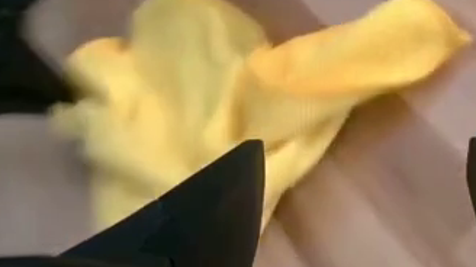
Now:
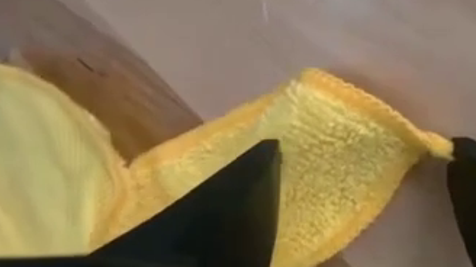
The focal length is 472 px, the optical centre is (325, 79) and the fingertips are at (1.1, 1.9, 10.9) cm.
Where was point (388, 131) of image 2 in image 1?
[440, 26]
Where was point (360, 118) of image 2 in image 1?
[427, 17]
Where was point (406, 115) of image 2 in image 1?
[452, 18]
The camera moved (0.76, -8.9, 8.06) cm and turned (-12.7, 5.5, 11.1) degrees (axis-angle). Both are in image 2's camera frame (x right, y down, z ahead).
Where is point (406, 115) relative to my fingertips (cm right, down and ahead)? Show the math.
In image 1: (452, 18)
Lens distortion: small
With the camera's turn undone = (452, 18) rotated by (12.7, -5.5, -11.1) degrees = (386, -111)
Parallax in y = -111 - 115 = -226 px
Pixels from centre = -111 - 79 = -190 px
Depth = (focal length × move down - pixels from centre × move ahead) / parallax = (472 × (-8.9) - (-190) × 8.06) / (-226) = (-4200.8 - (-1531.4)) / (-226) = -2669.4 / (-226) = 11.8 cm
Right of the camera = (x - centre x) × depth / focal length = (406 - 325) × 11.8 / 472 = 2.0 cm
Down from the camera = (y - centre y) × depth / focal length = (115 - 79) × 11.8 / 472 = 0.9 cm
From the fingertips = (right, down, depth) - fingertips = (2.0, 0.9, 11.8) - (1.1, 1.9, 10.9) = (0.9, -1.0, 0.9) cm
Would the fingertips close on that exact spot? maybe
